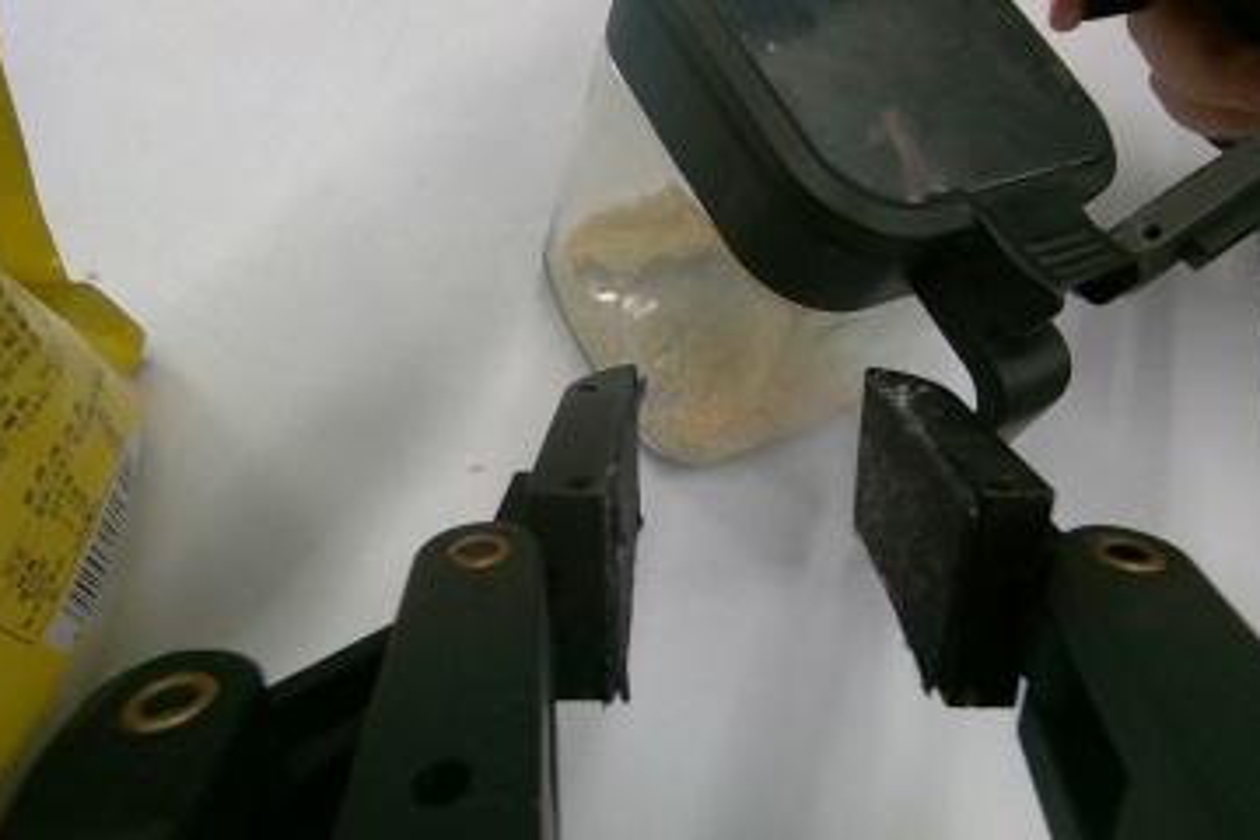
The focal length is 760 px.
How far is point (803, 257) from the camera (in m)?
0.11
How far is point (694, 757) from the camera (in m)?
0.15
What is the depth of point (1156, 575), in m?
0.07
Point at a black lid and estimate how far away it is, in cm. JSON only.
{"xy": [841, 113], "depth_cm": 11.0}
